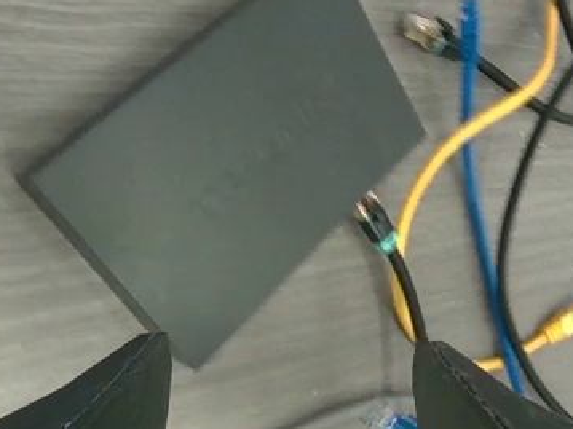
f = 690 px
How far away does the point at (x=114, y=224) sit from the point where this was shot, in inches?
10 inches
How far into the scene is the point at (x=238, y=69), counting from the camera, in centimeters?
28 centimeters
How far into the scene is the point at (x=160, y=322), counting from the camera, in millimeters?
266 millimeters
